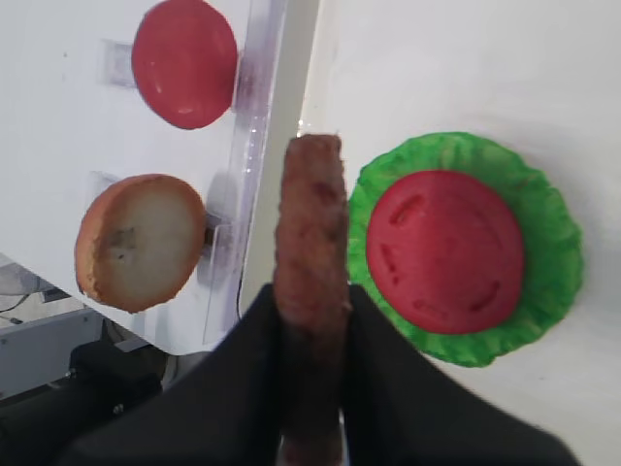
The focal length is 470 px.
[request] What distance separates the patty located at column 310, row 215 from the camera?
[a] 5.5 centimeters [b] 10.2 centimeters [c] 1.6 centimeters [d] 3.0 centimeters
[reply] b
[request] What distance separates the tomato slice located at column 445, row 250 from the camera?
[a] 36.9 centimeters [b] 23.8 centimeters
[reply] b
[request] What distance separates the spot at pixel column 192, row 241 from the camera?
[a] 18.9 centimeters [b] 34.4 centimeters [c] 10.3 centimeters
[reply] b
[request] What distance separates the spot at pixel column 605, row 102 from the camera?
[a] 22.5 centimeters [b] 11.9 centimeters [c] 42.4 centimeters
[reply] a
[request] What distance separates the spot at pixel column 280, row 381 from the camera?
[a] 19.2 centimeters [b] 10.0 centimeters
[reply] b
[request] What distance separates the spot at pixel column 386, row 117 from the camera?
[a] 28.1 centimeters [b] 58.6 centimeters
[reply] a
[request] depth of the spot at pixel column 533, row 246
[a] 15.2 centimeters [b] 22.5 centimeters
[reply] b
